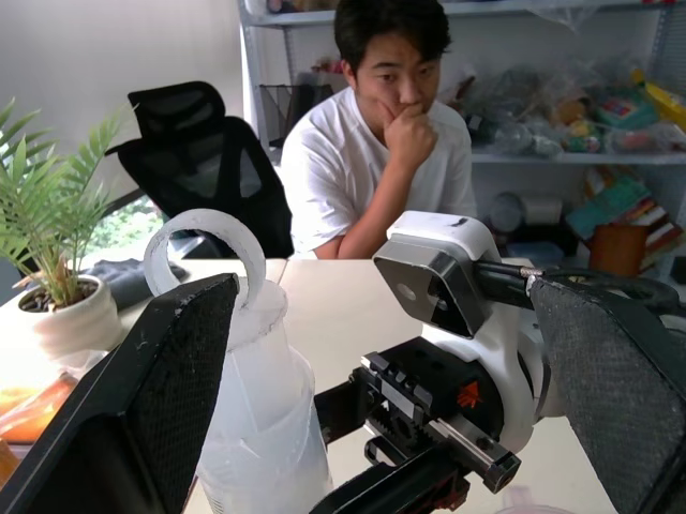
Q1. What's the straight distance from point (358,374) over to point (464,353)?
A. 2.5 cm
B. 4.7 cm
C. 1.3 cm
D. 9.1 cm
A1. B

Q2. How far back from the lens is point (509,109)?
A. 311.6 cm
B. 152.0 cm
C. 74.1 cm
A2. B

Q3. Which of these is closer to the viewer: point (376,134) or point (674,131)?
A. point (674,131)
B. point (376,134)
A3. B

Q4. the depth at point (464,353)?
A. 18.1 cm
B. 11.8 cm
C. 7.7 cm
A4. A

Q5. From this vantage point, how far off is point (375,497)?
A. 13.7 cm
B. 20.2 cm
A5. A

